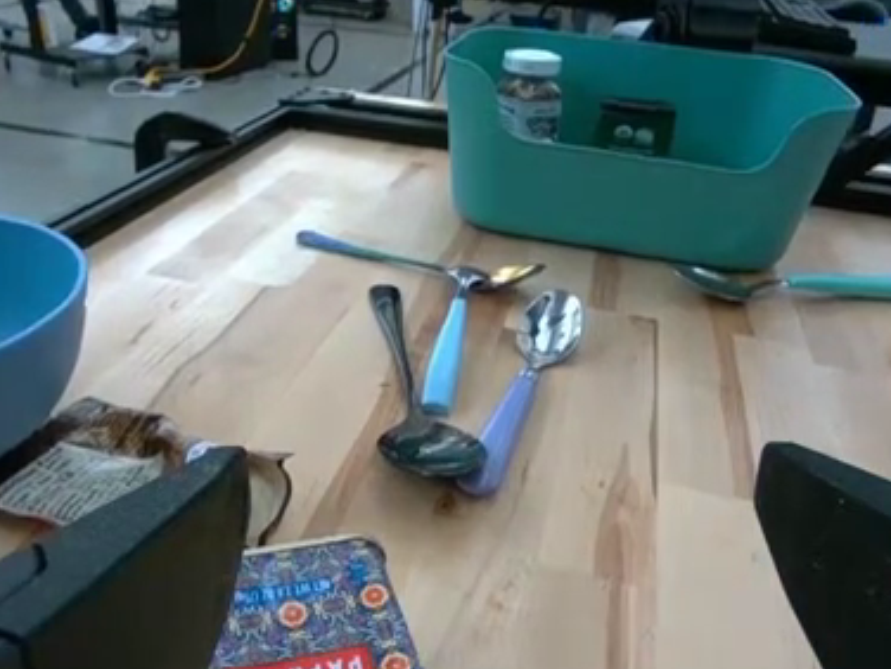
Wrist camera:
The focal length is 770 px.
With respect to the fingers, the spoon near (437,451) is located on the left.
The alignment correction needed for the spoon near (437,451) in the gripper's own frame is 1.0 cm left and 9.3 cm down.
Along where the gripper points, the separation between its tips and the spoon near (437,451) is 18.3 cm.
